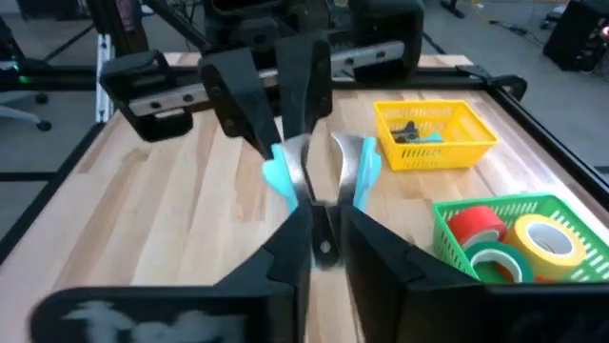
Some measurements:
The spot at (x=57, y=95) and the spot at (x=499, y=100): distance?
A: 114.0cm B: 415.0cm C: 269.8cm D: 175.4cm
C
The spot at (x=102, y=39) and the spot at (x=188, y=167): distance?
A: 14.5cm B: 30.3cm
B
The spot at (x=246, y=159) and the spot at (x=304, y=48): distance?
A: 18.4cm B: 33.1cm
B
